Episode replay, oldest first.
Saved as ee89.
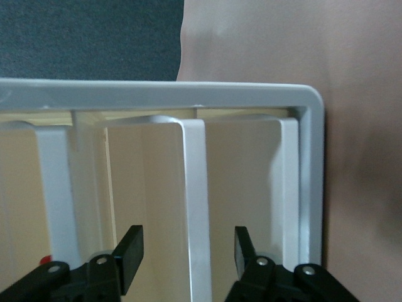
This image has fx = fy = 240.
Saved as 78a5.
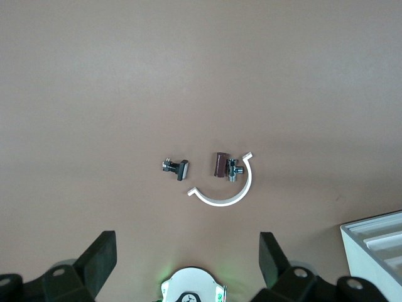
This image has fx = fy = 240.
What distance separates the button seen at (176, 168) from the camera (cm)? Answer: The button seen at (176, 168) sits about 63.4 cm away.
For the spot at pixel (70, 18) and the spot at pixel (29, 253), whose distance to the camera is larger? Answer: The spot at pixel (29, 253) lies farther out.
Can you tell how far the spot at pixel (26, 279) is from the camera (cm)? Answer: 76.4 cm from the camera.
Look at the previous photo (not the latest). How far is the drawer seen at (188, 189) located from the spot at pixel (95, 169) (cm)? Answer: The distance is about 7.4 cm.
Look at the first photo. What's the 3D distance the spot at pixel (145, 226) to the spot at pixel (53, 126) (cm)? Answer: Roughly 18.0 cm in a straight line.
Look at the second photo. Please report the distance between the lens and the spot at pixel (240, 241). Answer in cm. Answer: 69.6 cm, roughly.
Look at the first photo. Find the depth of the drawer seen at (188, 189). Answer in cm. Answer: The drawer seen at (188, 189) sits about 12.9 cm away.
